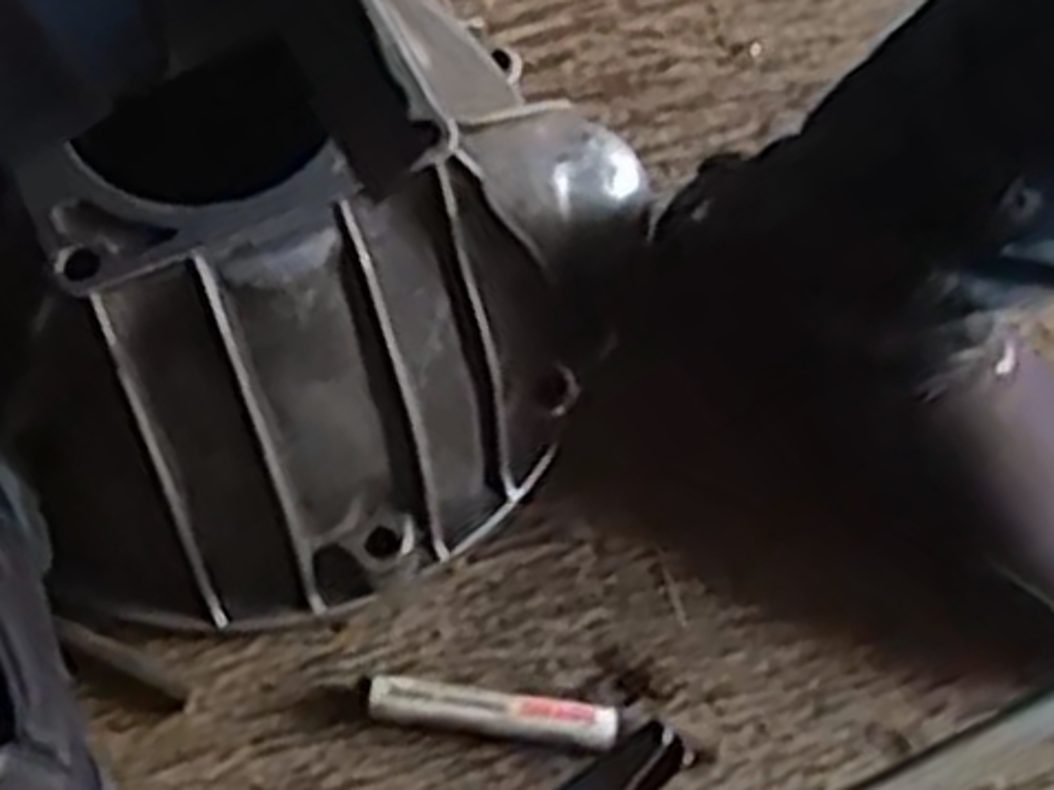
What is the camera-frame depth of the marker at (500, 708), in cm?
63.4
